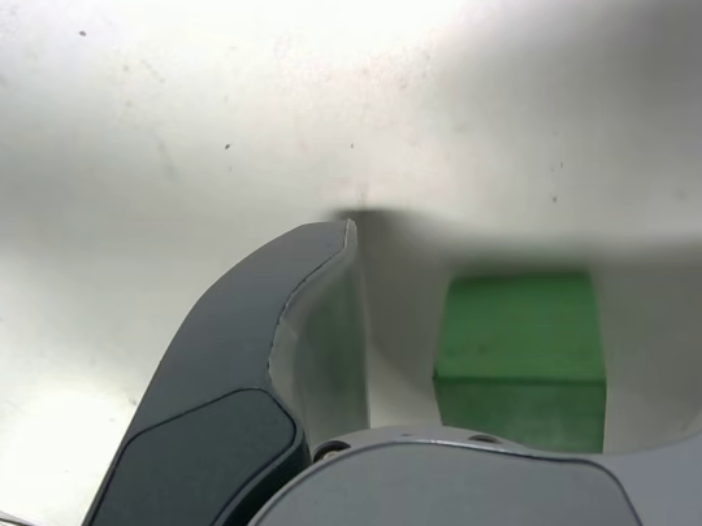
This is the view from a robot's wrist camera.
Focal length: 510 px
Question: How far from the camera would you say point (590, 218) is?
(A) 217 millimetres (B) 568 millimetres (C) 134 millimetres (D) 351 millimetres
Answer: C

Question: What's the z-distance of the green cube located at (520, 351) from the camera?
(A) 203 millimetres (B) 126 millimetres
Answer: B

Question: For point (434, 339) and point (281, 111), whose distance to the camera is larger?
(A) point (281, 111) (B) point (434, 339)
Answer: B

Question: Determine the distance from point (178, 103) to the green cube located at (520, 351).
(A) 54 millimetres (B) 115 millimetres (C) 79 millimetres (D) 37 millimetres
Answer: B

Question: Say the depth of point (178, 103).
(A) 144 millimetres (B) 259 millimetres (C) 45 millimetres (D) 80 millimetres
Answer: A

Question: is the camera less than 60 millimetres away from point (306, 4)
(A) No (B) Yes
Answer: A

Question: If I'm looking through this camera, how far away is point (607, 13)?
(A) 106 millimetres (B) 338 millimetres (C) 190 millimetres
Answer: A

